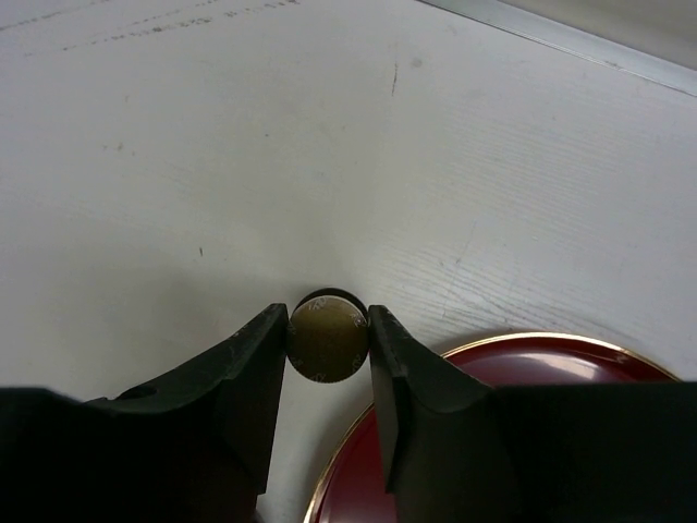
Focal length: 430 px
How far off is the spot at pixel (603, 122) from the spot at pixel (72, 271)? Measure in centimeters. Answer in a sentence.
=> The Euclidean distance from the spot at pixel (72, 271) to the spot at pixel (603, 122) measures 39 centimeters.
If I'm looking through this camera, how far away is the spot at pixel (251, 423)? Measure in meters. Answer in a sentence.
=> The spot at pixel (251, 423) lies at roughly 0.10 meters from the camera.
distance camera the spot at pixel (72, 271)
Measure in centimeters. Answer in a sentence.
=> The camera sees the spot at pixel (72, 271) at a depth of 29 centimeters.
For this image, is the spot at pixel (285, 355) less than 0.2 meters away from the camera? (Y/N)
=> Y
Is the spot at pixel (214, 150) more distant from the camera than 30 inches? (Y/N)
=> N
